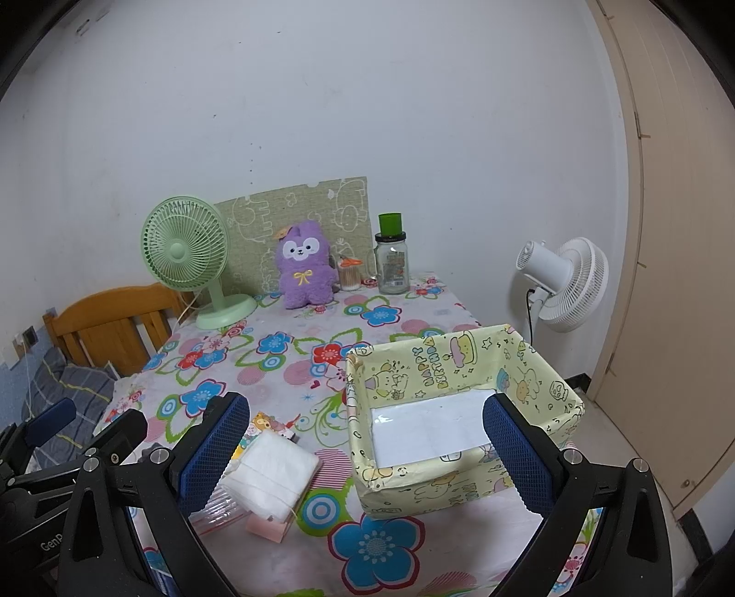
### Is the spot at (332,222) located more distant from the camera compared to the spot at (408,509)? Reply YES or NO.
YES

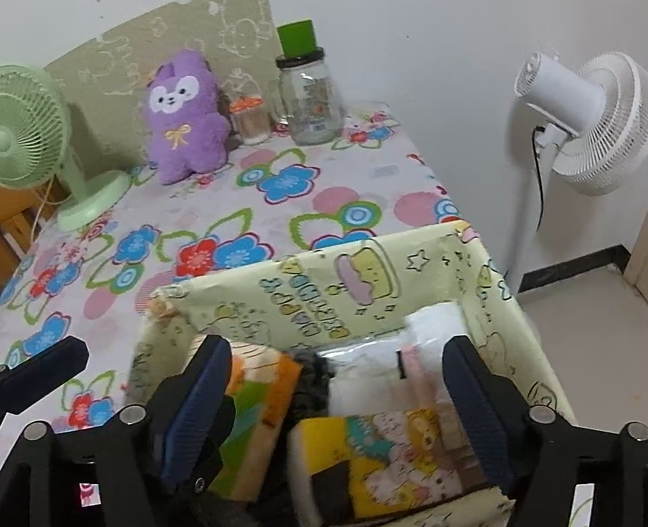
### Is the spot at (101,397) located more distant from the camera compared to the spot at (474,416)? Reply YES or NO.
YES

